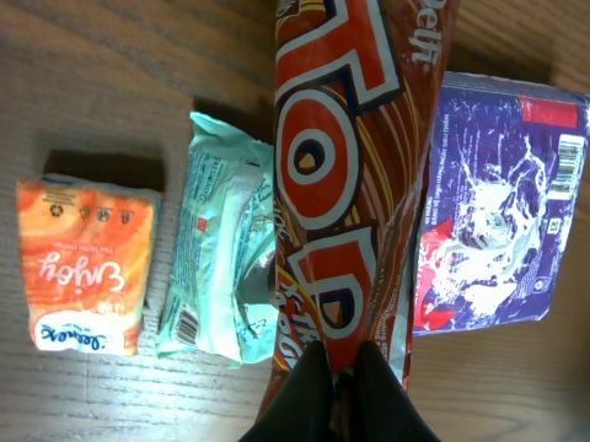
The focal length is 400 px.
The orange pack at [86, 220] is at a depth of 16 cm.
The span of the orange pack at [86, 220] along its longest direction is 7 cm.
